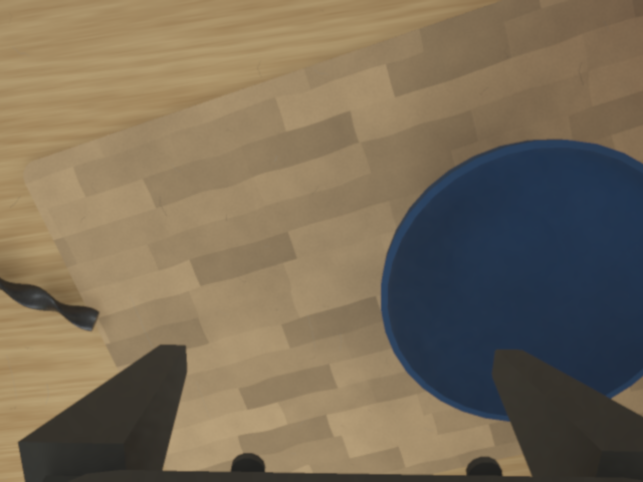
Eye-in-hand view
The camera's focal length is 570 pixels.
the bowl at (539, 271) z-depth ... 11.3 inches.
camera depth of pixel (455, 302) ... 11.5 inches.
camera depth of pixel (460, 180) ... 10.1 inches.
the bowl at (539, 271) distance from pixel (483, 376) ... 2.3 inches.
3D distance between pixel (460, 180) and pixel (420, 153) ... 1.0 inches.
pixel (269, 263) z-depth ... 11.5 inches.
